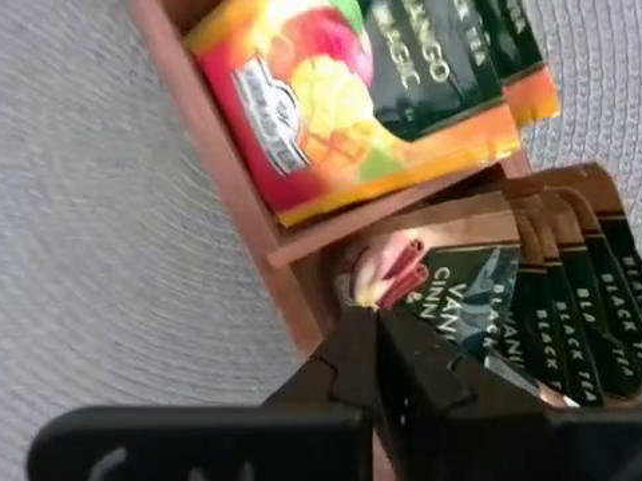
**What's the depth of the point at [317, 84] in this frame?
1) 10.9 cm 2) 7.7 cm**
1)

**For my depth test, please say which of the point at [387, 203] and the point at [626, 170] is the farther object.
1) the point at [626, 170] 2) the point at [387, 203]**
1)

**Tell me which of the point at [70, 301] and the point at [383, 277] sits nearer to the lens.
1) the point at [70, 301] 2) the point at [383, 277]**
2)

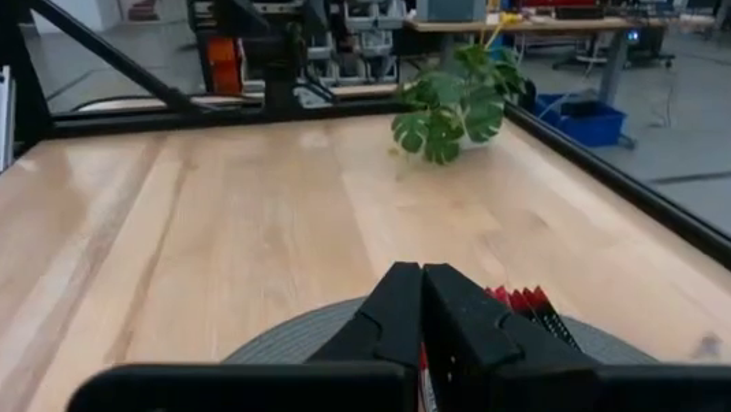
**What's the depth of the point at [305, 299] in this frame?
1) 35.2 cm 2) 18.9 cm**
1)

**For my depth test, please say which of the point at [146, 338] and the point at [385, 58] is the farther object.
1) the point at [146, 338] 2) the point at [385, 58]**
2)

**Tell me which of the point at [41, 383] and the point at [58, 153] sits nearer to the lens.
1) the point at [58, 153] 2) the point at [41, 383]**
2)

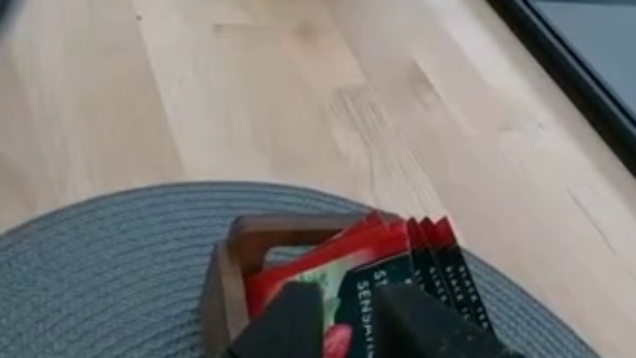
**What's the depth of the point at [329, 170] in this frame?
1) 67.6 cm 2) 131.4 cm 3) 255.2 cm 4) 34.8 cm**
4)

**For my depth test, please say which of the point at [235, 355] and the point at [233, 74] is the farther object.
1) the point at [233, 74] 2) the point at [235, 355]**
1)

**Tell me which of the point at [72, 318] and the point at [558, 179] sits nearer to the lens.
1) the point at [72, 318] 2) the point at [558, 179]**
1)

